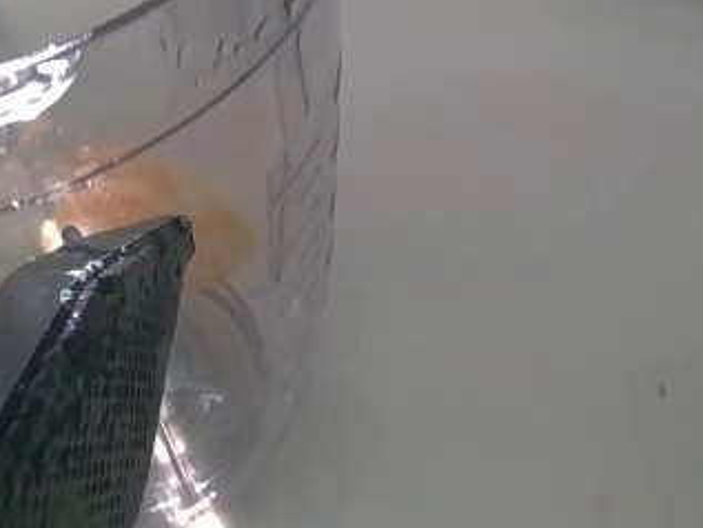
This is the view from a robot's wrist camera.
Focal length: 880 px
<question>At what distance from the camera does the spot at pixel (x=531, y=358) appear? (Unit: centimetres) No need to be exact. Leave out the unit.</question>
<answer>27</answer>
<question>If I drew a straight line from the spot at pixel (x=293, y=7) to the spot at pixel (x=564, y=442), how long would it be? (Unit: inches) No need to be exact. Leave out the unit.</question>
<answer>7</answer>
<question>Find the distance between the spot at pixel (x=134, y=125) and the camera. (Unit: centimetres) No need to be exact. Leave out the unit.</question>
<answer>10</answer>
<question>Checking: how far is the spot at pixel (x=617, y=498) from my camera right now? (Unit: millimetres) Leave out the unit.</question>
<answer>243</answer>
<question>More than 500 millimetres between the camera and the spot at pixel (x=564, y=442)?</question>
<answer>No</answer>
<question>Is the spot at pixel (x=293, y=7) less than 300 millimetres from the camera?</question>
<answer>Yes</answer>
